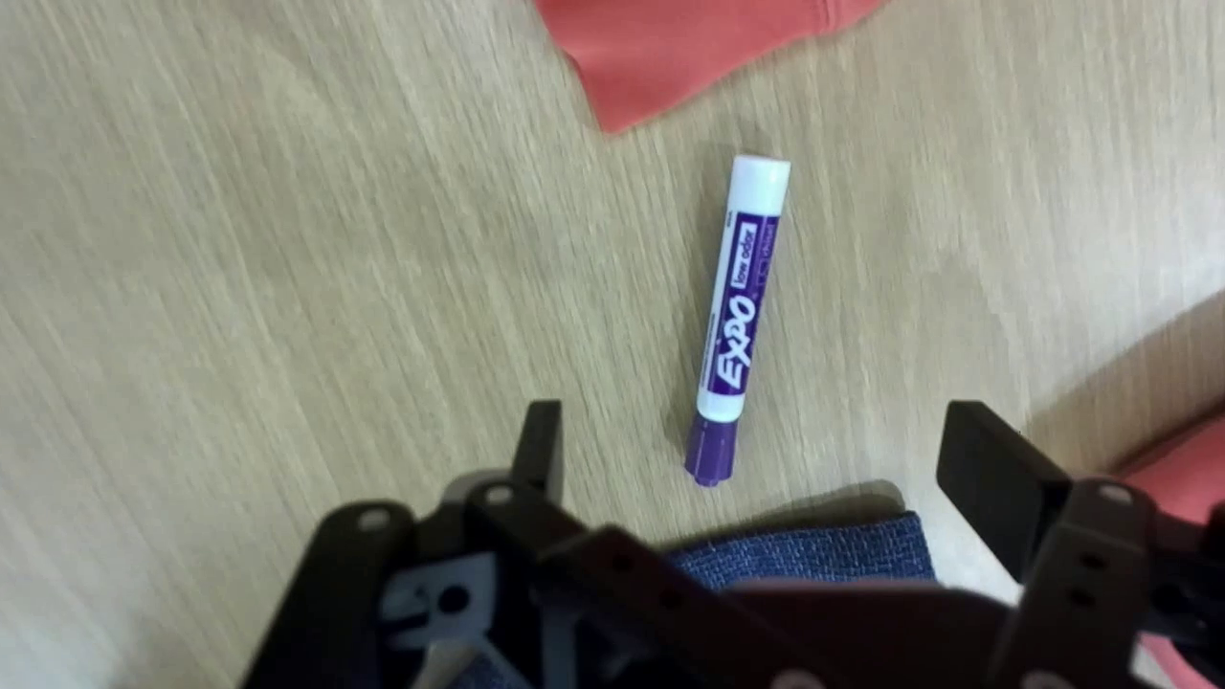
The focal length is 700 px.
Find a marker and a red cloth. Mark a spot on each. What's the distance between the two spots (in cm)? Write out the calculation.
Marker: at (759, 173), depth ≈ 21.8 cm
Red cloth: at (653, 49), depth ≈ 21.5 cm
Offset in the image plane ≈ 5.0 cm
Depth offset = 21.8 − 21.5 = 0.3 cm
Distance = √(offset in the image plane² + depth offset²) = √(5.0² + 0.3²) = 5.0 cm
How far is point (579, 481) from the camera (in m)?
0.271
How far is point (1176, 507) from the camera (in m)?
0.250
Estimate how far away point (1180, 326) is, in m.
0.259
